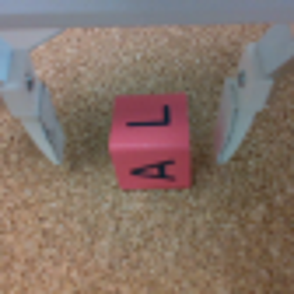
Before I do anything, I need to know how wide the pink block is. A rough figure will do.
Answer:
4cm
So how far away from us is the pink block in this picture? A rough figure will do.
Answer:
17cm
